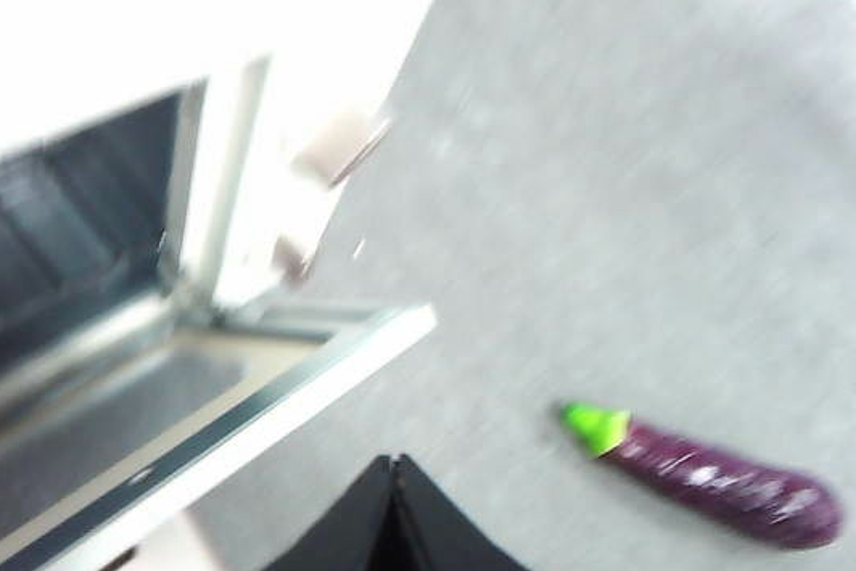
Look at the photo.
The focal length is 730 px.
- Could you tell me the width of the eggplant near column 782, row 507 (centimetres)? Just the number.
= 3.6
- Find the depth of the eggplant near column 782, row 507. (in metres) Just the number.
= 0.411
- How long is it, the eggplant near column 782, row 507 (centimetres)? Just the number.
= 16.1
